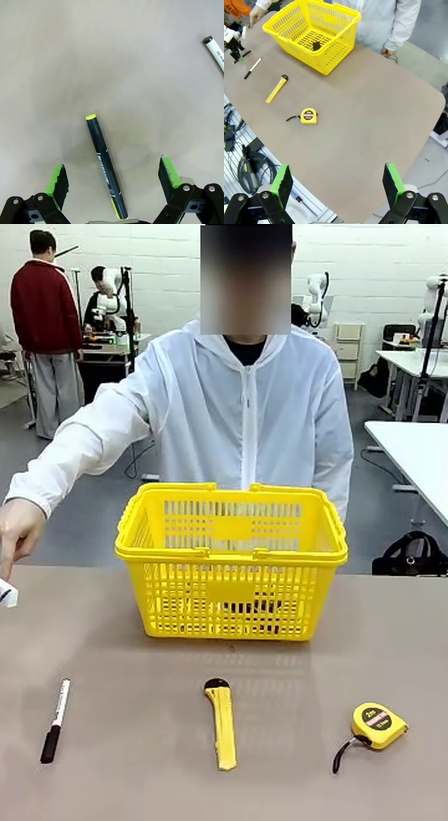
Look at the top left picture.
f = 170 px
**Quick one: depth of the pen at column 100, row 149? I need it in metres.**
~0.146 metres

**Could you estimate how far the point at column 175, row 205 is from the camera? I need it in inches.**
~3.1 inches

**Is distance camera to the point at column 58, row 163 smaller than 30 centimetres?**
yes

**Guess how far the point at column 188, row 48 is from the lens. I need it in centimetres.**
~13.4 centimetres

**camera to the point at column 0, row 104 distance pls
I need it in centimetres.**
~14.4 centimetres

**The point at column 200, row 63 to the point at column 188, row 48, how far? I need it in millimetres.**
~17 millimetres

